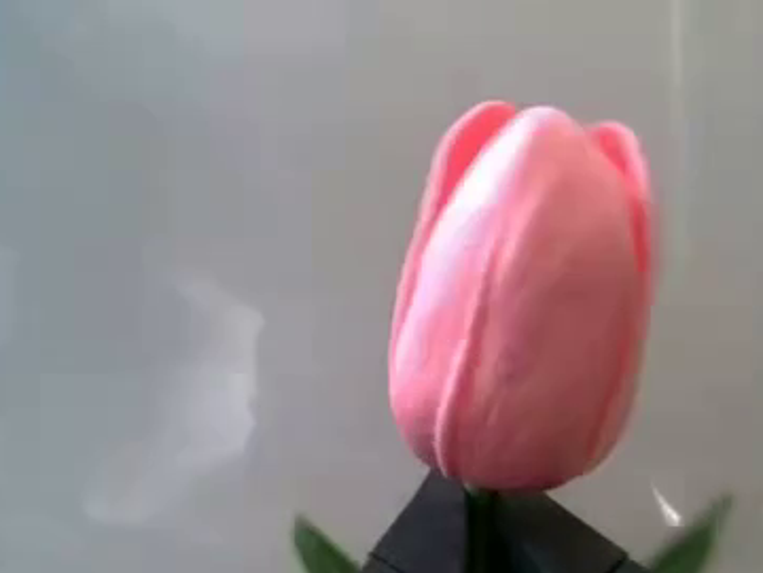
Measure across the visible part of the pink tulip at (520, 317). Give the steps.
Actual size ≈ 4.6 cm
Edges: (492, 487), (555, 108)
Size in pixels = √((555 - 492)² + (487 - 108)²) = 384 px
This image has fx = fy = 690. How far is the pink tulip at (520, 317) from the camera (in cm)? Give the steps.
Depth = focal length × actual size / size in pixels = 690 × 4.6 / 384 = 8.3 cm
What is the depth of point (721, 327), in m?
0.20
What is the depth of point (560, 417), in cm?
8.3
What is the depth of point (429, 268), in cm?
8.5
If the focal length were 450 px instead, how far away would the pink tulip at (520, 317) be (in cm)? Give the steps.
Depth = focal length × actual size / size in pixels = 450 × 4.6 / 384 = 5.4 cm
